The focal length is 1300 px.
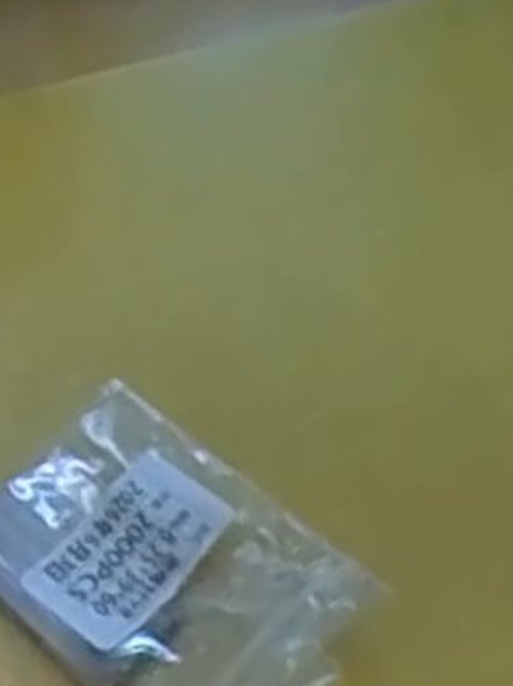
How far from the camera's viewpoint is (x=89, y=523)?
212 mm

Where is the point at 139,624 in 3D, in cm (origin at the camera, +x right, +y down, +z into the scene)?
(-1.8, 4.3, 20.2)

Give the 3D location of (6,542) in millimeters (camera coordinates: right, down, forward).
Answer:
(-39, 31, 211)

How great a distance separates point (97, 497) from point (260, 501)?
0.03 m

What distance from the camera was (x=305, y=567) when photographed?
0.20m

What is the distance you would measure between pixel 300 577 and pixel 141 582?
26 mm

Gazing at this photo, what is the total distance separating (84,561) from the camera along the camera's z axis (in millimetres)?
209

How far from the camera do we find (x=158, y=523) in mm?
209

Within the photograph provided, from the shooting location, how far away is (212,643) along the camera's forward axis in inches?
7.76

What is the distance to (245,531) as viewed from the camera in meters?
0.21

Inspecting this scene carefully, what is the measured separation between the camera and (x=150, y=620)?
0.20 metres

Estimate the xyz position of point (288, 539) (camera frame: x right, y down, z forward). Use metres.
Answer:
(0.005, 0.030, 0.204)

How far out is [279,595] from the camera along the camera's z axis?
0.20 m

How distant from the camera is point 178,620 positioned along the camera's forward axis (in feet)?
0.66

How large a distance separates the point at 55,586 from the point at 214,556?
0.03m

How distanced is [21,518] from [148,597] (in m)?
0.03
